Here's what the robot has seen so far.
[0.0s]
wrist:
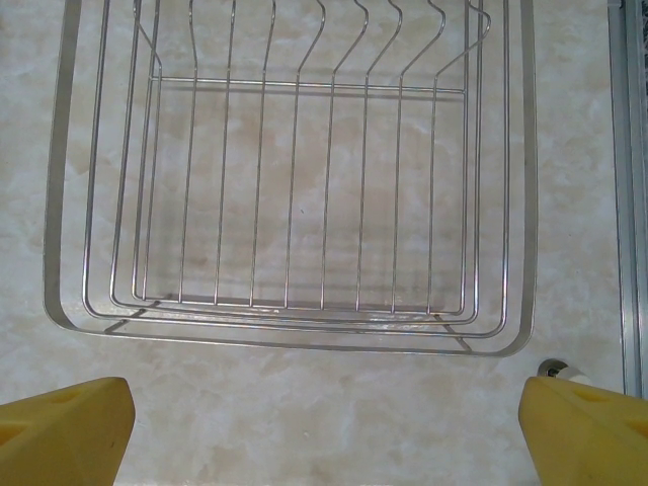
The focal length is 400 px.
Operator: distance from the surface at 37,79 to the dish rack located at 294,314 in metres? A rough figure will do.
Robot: The vector from the surface at 37,79 to the dish rack located at 294,314 has a length of 0.33 m.
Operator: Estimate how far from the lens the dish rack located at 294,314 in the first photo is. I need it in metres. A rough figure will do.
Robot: The estimated depth of the dish rack located at 294,314 in the first photo from the camera is 0.36 m.
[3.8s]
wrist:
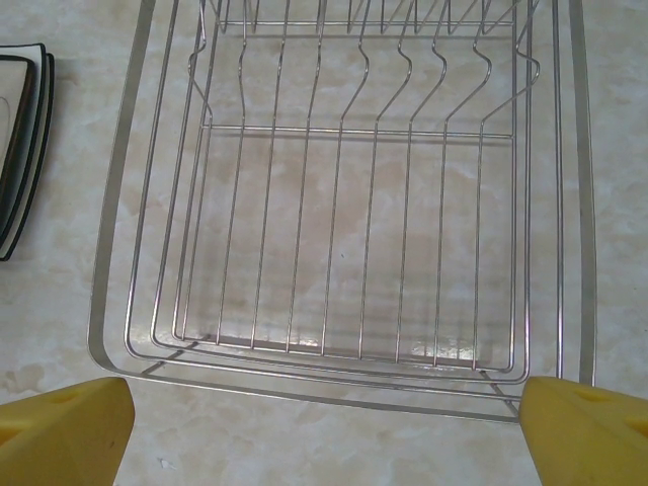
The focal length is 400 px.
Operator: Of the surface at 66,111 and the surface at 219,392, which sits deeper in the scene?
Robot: Between the surface at 219,392 and the surface at 66,111, the one that lies farther from the camera is the surface at 66,111.
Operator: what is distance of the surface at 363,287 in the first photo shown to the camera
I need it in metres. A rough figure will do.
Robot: The surface at 363,287 in the first photo shown sits 0.36 m from the camera.
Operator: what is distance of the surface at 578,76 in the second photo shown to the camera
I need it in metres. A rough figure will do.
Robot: The camera's distance to the surface at 578,76 in the second photo shown comes out to 0.36 m.
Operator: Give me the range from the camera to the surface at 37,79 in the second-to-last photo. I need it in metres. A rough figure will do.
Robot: The camera's distance to the surface at 37,79 in the second-to-last photo comes out to 0.37 m.
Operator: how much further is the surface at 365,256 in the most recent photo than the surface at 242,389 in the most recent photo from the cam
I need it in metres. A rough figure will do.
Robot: The front-to-back separation from the surface at 242,389 in the most recent photo back to the surface at 365,256 in the most recent photo is 0.07 m.
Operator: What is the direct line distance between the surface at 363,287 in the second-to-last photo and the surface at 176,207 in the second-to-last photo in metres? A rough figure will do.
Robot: Measured point to point, the surface at 363,287 in the second-to-last photo and the surface at 176,207 in the second-to-last photo are 0.19 m apart.
